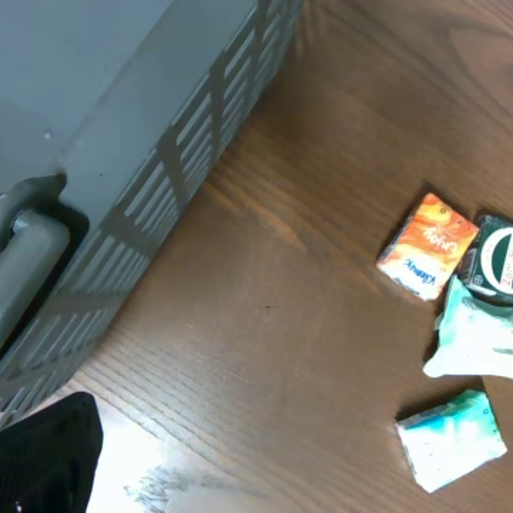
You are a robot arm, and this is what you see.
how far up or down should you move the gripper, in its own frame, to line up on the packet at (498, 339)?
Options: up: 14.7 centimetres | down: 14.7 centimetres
down: 14.7 centimetres
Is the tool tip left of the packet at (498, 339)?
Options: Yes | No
Yes
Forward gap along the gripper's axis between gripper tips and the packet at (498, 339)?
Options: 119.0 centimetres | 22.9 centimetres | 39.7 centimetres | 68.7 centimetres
22.9 centimetres
